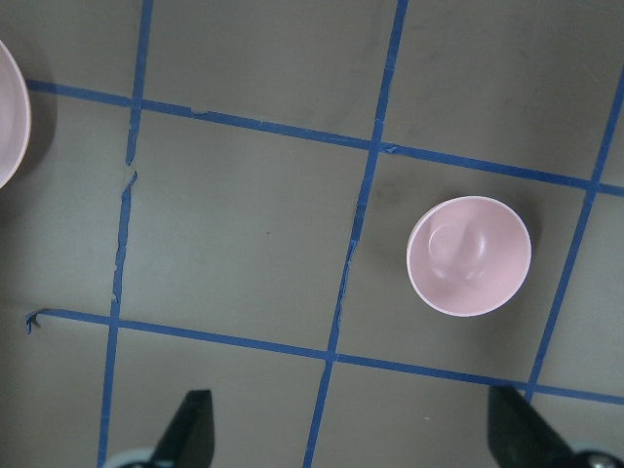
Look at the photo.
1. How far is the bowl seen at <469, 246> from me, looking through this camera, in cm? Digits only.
48.1
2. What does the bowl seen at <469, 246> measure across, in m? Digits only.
0.117
